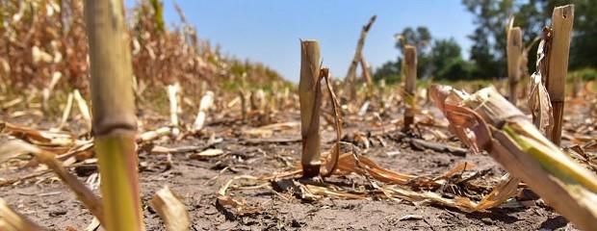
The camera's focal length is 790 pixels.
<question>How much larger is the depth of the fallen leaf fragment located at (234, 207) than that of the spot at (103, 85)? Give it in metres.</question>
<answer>~0.395 meters</answer>
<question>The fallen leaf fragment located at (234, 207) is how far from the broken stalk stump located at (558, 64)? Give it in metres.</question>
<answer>~0.438 meters</answer>
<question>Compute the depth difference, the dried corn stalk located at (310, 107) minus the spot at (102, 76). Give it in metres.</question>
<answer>~0.469 meters</answer>
